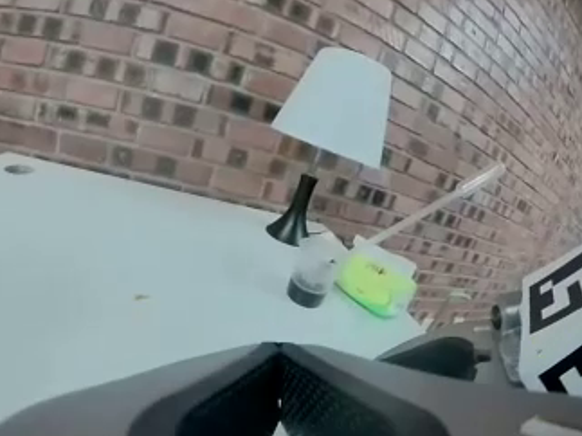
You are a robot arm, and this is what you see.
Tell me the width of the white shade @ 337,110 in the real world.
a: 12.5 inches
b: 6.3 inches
b: 6.3 inches
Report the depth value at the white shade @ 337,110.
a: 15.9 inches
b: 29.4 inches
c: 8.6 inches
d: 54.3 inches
a: 15.9 inches
